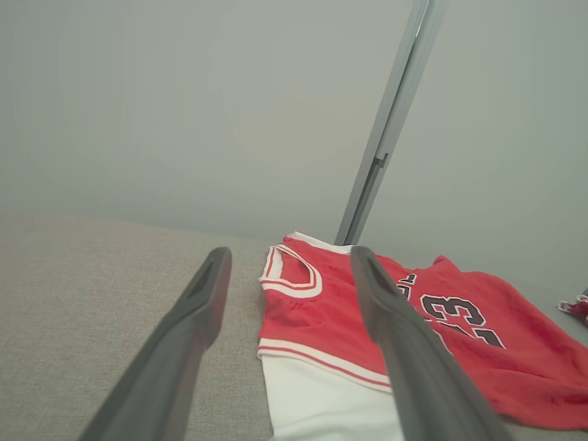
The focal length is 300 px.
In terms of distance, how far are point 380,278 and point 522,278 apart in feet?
3.74

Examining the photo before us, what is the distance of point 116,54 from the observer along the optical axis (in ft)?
1.82

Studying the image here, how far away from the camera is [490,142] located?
74.7 centimetres

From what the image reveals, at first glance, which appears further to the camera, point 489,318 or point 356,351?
point 489,318

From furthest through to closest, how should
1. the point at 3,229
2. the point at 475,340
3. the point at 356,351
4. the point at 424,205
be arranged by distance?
the point at 424,205
the point at 3,229
the point at 475,340
the point at 356,351

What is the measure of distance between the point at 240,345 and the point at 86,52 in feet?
1.97

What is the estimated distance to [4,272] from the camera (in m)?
0.28

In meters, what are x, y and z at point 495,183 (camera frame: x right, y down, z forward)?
(0.537, -0.099, 0.796)

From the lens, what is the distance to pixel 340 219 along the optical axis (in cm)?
78.0

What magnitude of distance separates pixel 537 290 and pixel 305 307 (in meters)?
0.52

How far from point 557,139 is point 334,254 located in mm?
733

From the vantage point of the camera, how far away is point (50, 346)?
21.6 centimetres

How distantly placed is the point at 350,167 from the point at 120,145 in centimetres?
50.2

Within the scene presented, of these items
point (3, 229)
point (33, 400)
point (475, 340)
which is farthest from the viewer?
point (3, 229)

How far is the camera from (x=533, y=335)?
0.35 meters

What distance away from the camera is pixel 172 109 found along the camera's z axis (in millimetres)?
609

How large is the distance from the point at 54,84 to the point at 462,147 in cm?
88.3

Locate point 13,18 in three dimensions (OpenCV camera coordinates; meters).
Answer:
(-0.481, -0.349, 0.501)

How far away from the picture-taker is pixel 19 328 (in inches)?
8.85

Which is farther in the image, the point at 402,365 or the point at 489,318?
the point at 489,318

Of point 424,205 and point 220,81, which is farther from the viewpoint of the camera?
point 424,205

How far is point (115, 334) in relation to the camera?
240mm

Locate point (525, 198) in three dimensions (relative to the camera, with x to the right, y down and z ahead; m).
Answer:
(0.646, -0.061, 0.826)
